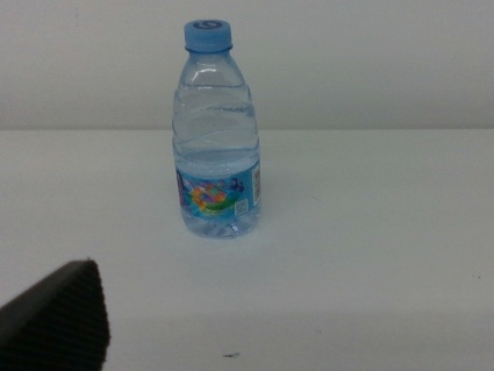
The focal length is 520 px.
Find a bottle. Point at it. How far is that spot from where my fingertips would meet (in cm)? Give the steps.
Where the fingertips would meet: at (314, 305), depth ≈ 11.9 cm
Bottle: at (214, 122), depth ≈ 36.2 cm
Forward = object depth - fingertip depth = 36.2 - 11.9 = 24.3 cm
Right of the fingertips ≈ -5.4 cm
Down from the fingertips ≈ -6.1 cm
Total distance = √(forward² + right² + down²) = √(24.3² + (-5.4)² + (-6.1)²) = 25.6 cm
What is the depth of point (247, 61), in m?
0.606
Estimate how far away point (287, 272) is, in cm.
39.3
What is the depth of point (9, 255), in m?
0.403
